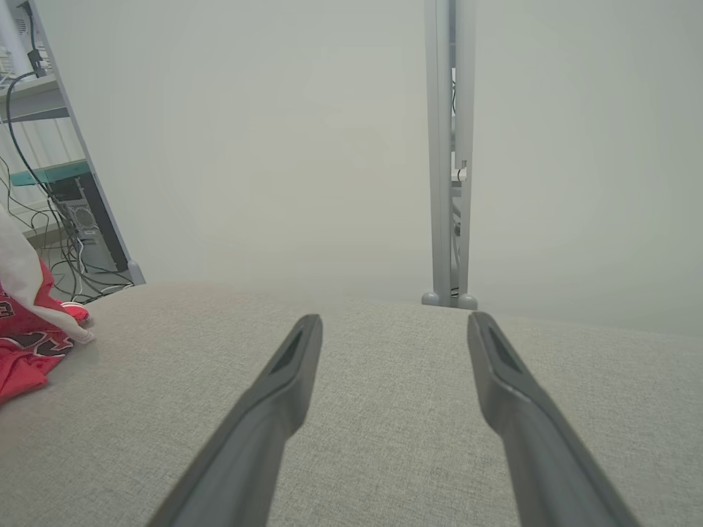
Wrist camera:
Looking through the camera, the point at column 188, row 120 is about 859 mm away.
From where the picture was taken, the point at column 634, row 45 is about 455 mm away.
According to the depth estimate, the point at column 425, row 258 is 720 mm from the camera.
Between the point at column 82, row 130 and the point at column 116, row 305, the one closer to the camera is the point at column 116, row 305.
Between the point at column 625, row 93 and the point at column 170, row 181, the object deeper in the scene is the point at column 170, row 181.
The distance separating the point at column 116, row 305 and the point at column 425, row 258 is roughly 524 mm.
